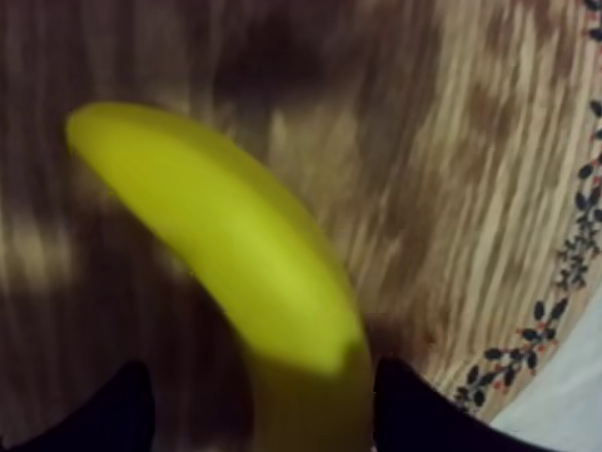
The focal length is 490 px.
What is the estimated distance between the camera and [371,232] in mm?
159

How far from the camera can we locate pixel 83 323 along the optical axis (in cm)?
14.3

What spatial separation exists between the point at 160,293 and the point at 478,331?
4.90 inches

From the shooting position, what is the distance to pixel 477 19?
0.146 m

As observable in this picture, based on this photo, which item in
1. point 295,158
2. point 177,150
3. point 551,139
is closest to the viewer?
point 177,150

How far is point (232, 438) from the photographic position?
0.556 ft

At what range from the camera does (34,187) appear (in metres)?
0.127

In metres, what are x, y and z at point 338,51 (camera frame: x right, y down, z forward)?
(0.012, -0.052, 0.139)

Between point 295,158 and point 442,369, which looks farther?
point 442,369

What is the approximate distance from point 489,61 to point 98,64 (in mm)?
127

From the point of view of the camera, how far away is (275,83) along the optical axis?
0.137 meters

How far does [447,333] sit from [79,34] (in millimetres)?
165

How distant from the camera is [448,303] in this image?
17.6cm

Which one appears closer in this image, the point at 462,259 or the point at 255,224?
the point at 255,224

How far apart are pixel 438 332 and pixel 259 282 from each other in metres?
0.090

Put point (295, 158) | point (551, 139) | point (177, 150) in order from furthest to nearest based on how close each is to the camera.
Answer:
point (551, 139)
point (295, 158)
point (177, 150)

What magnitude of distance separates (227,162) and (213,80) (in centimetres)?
2.7

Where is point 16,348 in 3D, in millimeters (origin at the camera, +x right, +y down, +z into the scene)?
(-95, 42, 139)

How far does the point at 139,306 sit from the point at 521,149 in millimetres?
145

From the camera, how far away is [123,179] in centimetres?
12.0

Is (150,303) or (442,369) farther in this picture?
(442,369)

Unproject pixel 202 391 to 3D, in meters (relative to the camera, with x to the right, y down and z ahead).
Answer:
(-0.034, 0.058, 0.161)

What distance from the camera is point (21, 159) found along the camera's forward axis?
0.124 m
